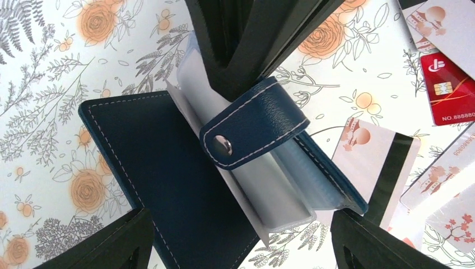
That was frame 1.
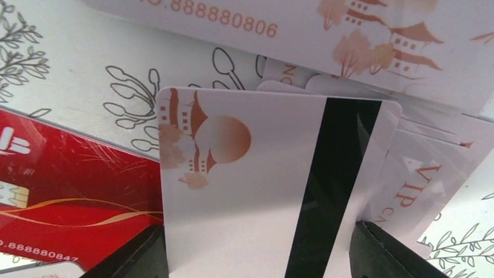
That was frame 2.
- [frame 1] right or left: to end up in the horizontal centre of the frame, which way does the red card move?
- Left
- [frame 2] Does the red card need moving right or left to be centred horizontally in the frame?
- Right
